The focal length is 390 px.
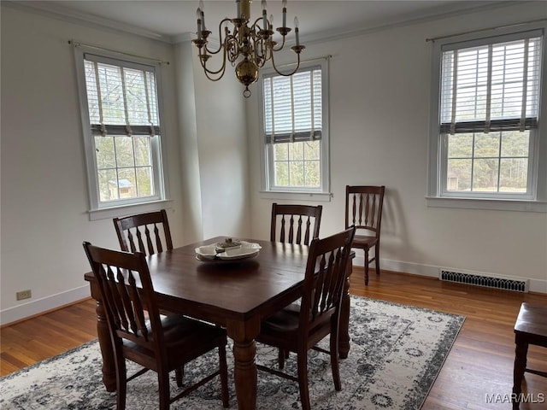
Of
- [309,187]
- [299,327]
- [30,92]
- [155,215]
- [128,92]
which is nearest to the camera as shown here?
[299,327]

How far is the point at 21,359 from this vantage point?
8.94ft

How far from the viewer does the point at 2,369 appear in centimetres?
260

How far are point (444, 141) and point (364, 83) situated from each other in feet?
3.50

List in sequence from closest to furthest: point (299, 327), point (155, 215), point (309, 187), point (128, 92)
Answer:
point (299, 327), point (155, 215), point (128, 92), point (309, 187)

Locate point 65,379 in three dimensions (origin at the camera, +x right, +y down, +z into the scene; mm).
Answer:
(-1302, 1094, 2432)

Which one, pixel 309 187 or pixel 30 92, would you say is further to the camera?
pixel 309 187

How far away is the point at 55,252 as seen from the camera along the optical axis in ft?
11.7

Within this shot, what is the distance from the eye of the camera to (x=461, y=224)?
3.93 meters

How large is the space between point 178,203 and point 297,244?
7.73ft

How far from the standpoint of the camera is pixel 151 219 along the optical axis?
278 centimetres

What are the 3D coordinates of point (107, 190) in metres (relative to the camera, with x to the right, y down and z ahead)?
(-1.71, -0.15, 3.99)

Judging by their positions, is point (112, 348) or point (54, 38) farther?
point (54, 38)

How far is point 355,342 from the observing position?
2.79 metres

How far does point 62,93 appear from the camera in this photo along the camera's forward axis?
3541 mm

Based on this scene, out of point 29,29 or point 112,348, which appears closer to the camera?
point 112,348

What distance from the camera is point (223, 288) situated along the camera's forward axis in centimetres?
189

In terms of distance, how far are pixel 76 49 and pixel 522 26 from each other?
4038 mm

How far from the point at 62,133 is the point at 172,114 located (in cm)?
129

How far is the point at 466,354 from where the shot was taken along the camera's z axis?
102 inches

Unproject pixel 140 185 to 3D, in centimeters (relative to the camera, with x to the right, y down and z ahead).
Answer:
(-148, -21, 432)

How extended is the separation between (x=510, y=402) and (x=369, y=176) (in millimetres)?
2696

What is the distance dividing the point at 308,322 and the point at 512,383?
4.35 feet
